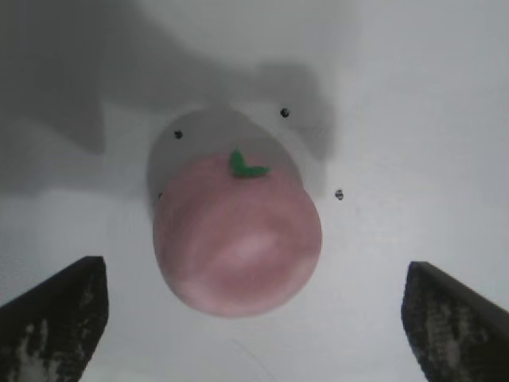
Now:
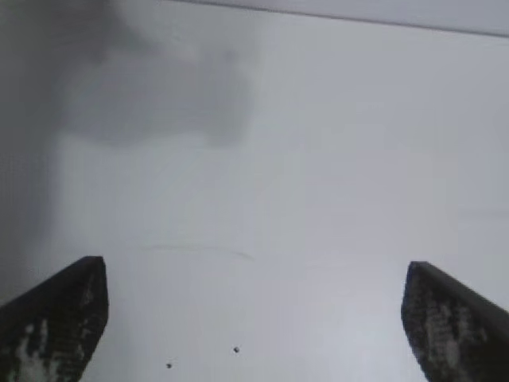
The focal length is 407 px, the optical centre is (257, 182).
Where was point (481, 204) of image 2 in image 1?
out of view
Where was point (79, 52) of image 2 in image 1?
out of view
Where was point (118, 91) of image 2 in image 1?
out of view
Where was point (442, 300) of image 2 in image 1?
on the gripper
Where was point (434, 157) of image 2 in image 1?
out of view
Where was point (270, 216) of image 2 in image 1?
out of view
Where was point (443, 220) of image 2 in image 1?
out of view
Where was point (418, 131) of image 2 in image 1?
out of view
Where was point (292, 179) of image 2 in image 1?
out of view
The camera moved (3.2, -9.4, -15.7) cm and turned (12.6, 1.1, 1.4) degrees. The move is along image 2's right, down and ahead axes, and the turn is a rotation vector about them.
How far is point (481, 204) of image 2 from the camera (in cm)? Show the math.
Match in image 1: out of view, so can't triangulate
Estimated depth ~ 31.1 cm
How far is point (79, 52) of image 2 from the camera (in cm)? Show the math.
Match in image 1: out of view, so can't triangulate
Estimated depth ~ 30.3 cm
